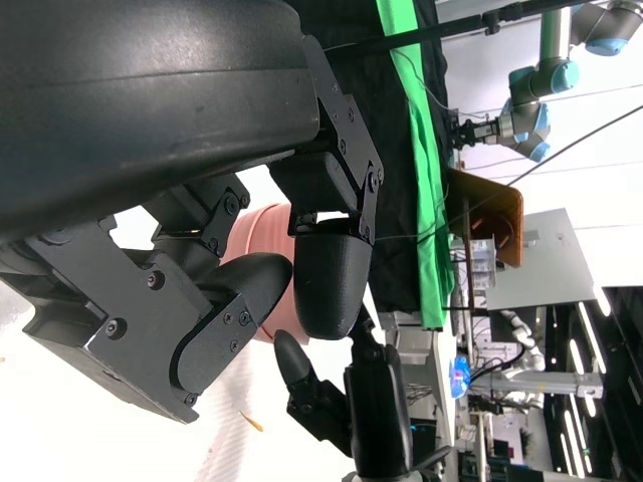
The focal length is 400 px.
Question: how far is the surface at [576, 338] from the surface at [146, 287] in real life
Give it in inches.
Answer: approximately 200.7in

Question: What's the depth to the surface at [30, 28] in inches?
Answer: approximately 2.0in

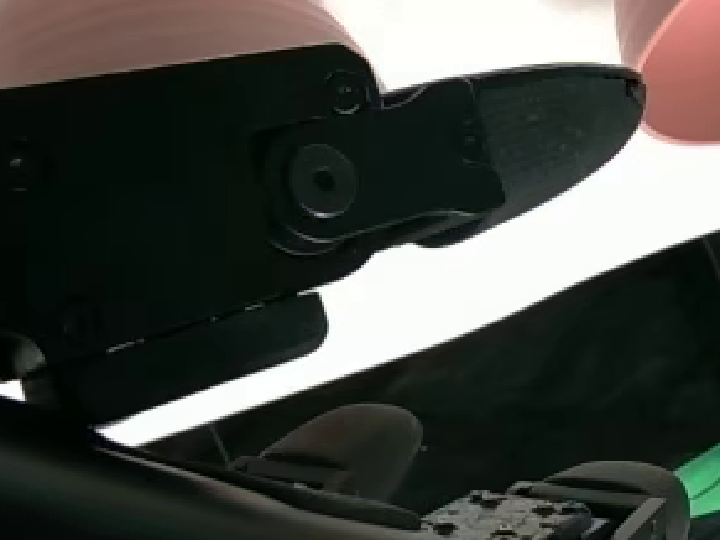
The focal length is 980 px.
Question: how far is the surface at [273, 18] from the surface at [449, 466] in real life
Give it in inches.
Answer: approximately 29.7in

Question: What's the depth to the surface at [449, 466] in inches?
Answer: approximately 37.2in

